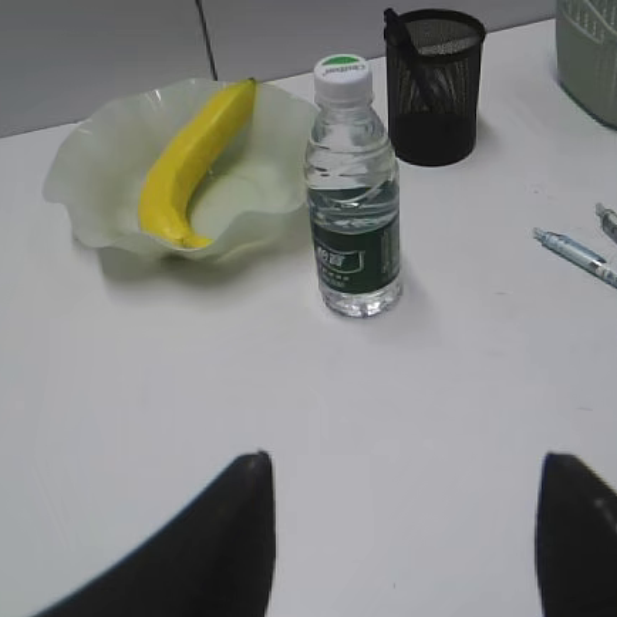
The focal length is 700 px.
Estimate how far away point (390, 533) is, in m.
0.377
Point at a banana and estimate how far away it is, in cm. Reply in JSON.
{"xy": [175, 176], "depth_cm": 54.3}
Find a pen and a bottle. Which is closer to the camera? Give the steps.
Pen: at (613, 226), depth ≈ 53.1 cm
Bottle: at (351, 164), depth ≈ 39.8 cm
Depths: 39.8 < 53.1
Closer: bottle
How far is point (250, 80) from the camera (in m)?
0.596
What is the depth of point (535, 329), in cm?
47.3
